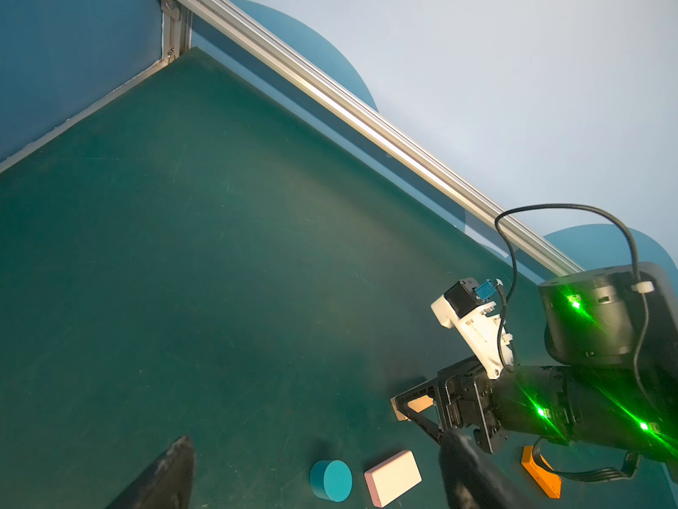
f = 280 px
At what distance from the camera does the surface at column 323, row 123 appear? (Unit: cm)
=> 54.0 cm
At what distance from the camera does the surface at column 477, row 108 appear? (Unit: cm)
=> 49.4 cm
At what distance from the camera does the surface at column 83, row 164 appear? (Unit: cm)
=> 29.1 cm
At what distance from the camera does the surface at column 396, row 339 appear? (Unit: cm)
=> 39.2 cm
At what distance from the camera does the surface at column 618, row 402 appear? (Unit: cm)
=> 19.7 cm
